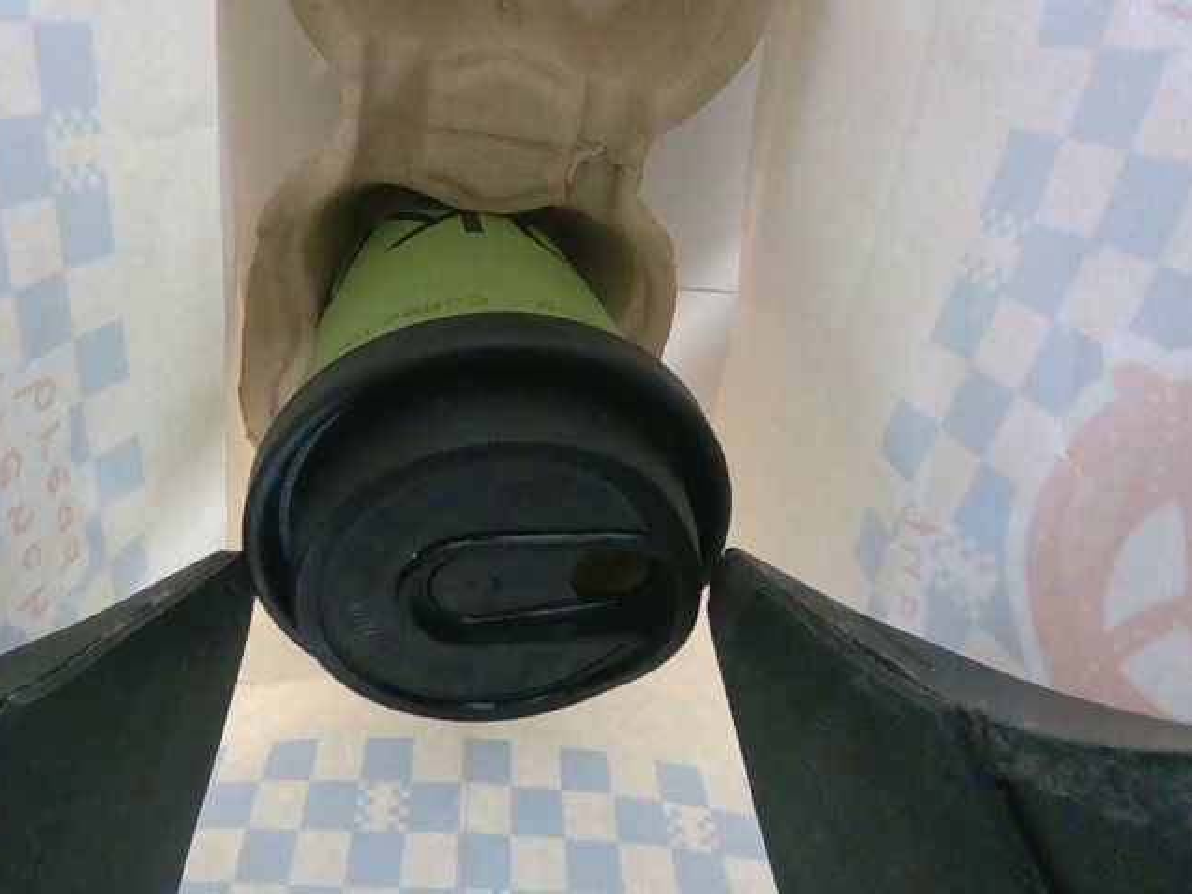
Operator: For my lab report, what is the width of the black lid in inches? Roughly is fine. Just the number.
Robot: 3
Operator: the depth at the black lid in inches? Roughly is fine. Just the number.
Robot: 5
